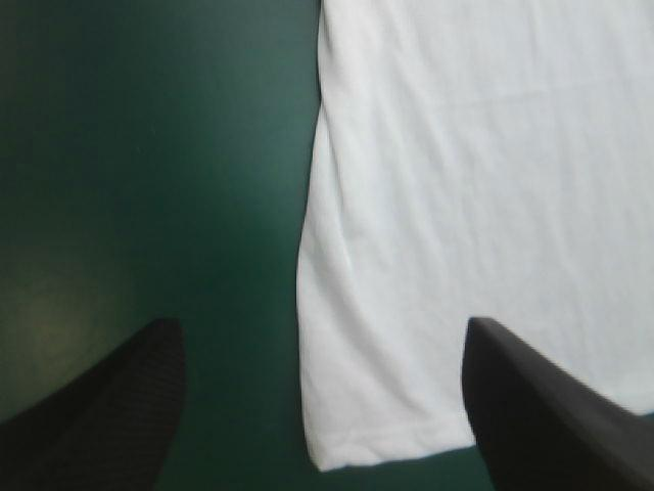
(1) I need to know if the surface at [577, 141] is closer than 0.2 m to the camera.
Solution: No
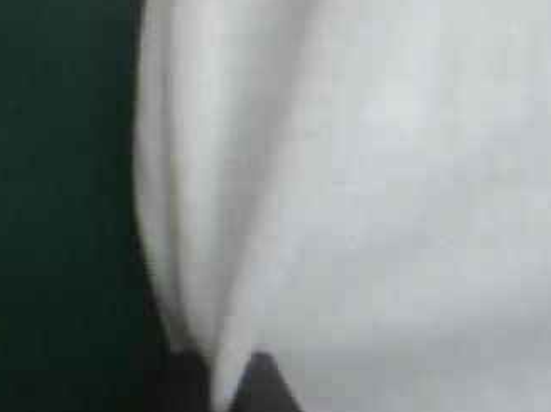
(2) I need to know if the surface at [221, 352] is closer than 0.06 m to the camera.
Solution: No
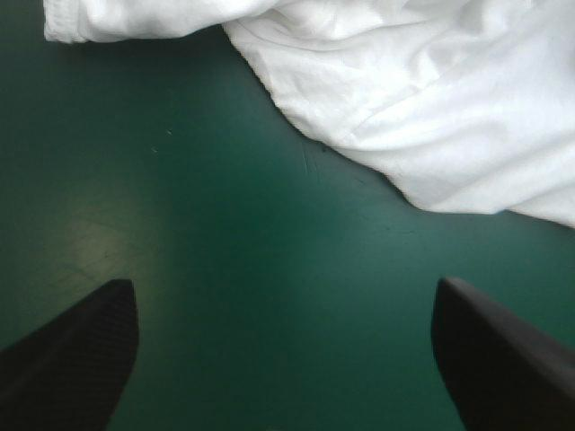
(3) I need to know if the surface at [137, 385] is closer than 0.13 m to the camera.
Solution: No
